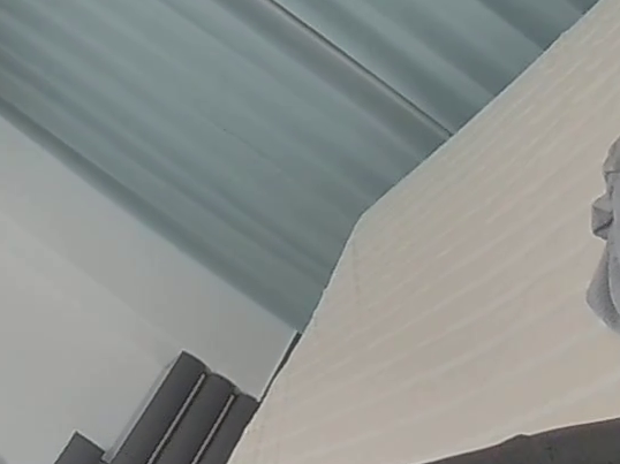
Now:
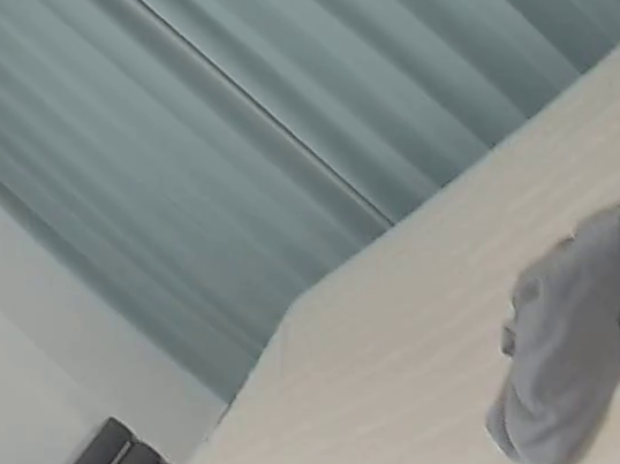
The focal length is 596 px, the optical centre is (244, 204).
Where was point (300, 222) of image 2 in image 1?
[359, 139]
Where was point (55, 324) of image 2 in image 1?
[119, 265]
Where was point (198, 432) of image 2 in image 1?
[272, 358]
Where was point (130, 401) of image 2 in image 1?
[201, 334]
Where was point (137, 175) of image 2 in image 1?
[188, 109]
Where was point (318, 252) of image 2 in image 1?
[379, 167]
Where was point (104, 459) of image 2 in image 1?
[180, 394]
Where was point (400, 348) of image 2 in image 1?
[480, 245]
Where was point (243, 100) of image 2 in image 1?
[289, 21]
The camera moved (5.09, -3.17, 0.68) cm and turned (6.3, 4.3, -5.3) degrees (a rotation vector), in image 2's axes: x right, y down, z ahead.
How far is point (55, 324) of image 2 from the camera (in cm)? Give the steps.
In image 1: (119, 265)
Lens distortion: small
Corrected for the turn = (119, 265) rotated by (-6.3, -4.3, 5.3) degrees = (61, 320)
Disparity in x = 61 − 55 = 6 px, too small to triangulate
Estimated depth ≈ 293.7 cm
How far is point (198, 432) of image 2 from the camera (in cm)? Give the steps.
In image 1: (272, 358)
Lens distortion: too large to triangulate
Estimated depth ≈ 298.1 cm
